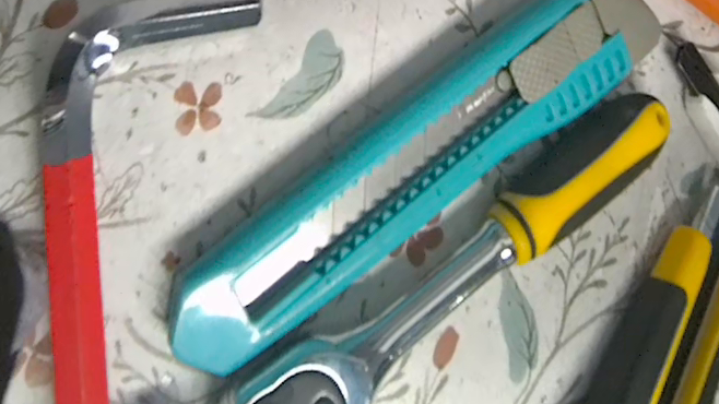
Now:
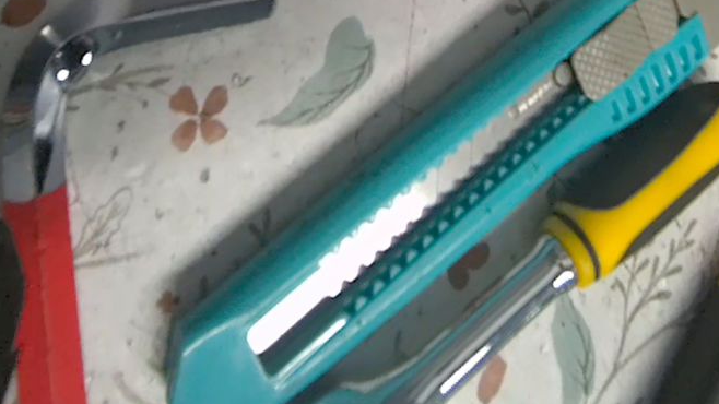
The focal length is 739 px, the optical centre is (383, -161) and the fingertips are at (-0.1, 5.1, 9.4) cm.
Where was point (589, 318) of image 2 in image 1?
[532, 299]
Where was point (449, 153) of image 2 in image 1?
[405, 142]
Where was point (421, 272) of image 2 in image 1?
[381, 242]
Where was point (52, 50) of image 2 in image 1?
[82, 48]
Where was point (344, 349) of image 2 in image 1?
[315, 306]
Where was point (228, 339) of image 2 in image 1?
[219, 290]
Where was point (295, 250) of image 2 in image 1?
[275, 219]
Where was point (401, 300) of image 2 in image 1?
[365, 267]
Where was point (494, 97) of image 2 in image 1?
[442, 97]
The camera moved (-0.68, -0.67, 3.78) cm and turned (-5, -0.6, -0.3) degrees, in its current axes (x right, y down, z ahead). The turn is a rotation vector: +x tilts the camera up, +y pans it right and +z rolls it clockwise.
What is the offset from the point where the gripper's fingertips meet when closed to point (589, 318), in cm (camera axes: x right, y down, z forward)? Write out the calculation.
Same point in image 1: (532, 299)
Lens distortion: small
Without the rotation = (532, 299) rotated by (5, 0.6, 0.3) degrees = (531, 216)
Disparity in y = 216 - 318 = -102 px
Pixels from centre = 216 - (-161) = 377 px
Depth = (focal length * move down - pixels from centre * move ahead) / disparity = (739 * (-0.67) - 377 * 3.78) / (-102) = (-495.13 - 1425.06) / (-102) = -1920.19 / (-102) = 18.8 cm
Right of the camera: about 5.3 cm
Down from the camera: about 11.4 cm
Offset = (right, down, depth) - fingertips = (5.3, 11.4, 18.8) - (-0.1, 5.1, 9.4) = (5.4, 6.3, 9.4) cm
Between the fingers? no
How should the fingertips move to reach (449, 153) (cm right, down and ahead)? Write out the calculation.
Same point in image 1: (405, 142)
Lens distortion: small
Without the rotation = (405, 142) rotated by (5, 0.6, 0.3) degrees = (411, 69)
Disparity in y = 69 - 153 = -84 px
Pixels from centre = 69 - (-161) = 230 px
Depth = (focal length * move down - pixels from centre * move ahead) / disparity = (739 * (-0.67) - 230 * 3.78) / (-84) = (-495.13 - 869.4) / (-84) = -1364.53 / (-84) = 16.2 cm
Right of the camera: about 1.5 cm
Down from the camera: about 6.4 cm
Offset = (right, down, depth) - fingertips = (1.5, 6.4, 16.2) - (-0.1, 5.1, 9.4) = (1.6, 1.3, 6.8) cm
Between the fingers? no
